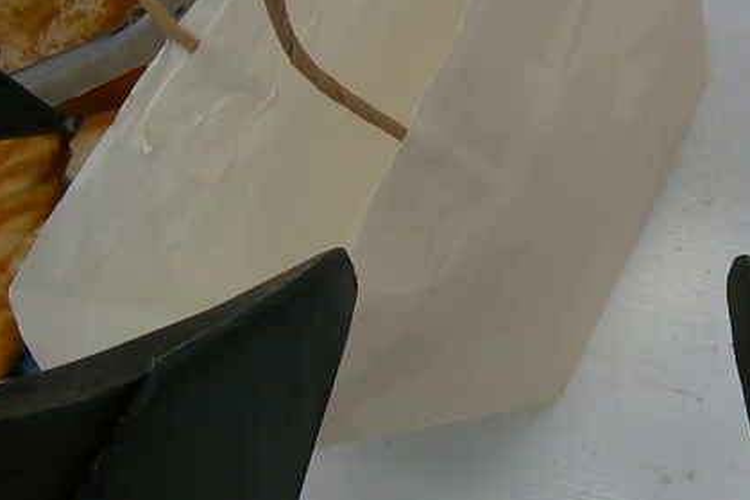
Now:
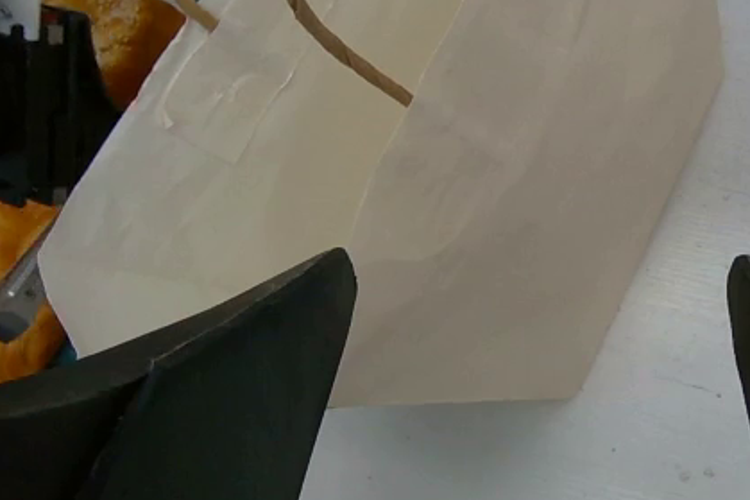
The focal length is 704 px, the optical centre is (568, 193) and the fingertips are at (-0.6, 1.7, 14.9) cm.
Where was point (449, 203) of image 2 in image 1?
[441, 233]
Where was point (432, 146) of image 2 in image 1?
[425, 179]
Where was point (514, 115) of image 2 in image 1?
[506, 139]
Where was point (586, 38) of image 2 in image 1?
[578, 56]
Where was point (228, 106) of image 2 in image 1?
[208, 127]
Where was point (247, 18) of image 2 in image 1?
[229, 38]
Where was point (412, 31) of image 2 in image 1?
[398, 44]
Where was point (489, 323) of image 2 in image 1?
[477, 343]
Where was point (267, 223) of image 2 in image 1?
[250, 242]
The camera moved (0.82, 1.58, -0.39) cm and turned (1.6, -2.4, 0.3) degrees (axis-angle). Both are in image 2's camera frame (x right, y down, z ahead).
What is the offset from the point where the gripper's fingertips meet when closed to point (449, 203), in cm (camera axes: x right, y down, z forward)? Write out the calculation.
In image 1: (441, 233)
Lens distortion: small
Without the rotation = (441, 233) rotated by (-1.6, 2.4, -0.3) degrees = (471, 253)
Parallax in y = 253 - 203 = 50 px
Pixels from centre = 253 - 193 = 60 px
Depth = (focal length · move down - pixels from centre · move ahead) / parallax = (704 · 1.58 - 60 · (-0.39)) / 50 = (1112.32 - (-23.4)) / 50 = 1135.72 / 50 = 22.7 cm
Right of the camera = (x - centre x) · depth / focal length = (449 - 568) · 22.7 / 704 = -3.8 cm
Down from the camera = (y - centre y) · depth / focal length = (203 - 193) · 22.7 / 704 = 0.3 cm
From the fingertips = (right, down, depth) - fingertips = (-3.8, 0.3, 22.7) - (-0.6, 1.7, 14.9) = (-3.2, -1.4, 7.8) cm
Is that point where the fingertips would close? no
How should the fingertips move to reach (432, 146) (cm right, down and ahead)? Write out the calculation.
In image 1: (425, 179)
Lens distortion: small
Without the rotation = (425, 179) rotated by (-1.6, 2.4, -0.3) degrees = (455, 199)
Parallax in y = 199 - 146 = 53 px
Pixels from centre = 199 - 193 = 6 px
Depth = (focal length · move down - pixels from centre · move ahead) / parallax = (704 · 1.58 - 6 · (-0.39)) / 53 = (1112.32 - (-2.34)) / 53 = 1114.66 / 53 = 21.0 cm
Right of the camera = (x - centre x) · depth / focal length = (432 - 568) · 21.0 / 704 = -4.1 cm
Down from the camera = (y - centre y) · depth / focal length = (146 - 193) · 21.0 / 704 = -1.4 cm
From the fingertips = (right, down, depth) - fingertips = (-4.1, -1.4, 21.0) - (-0.6, 1.7, 14.9) = (-3.5, -3.1, 6.1) cm
Is that point where the fingertips would close? no
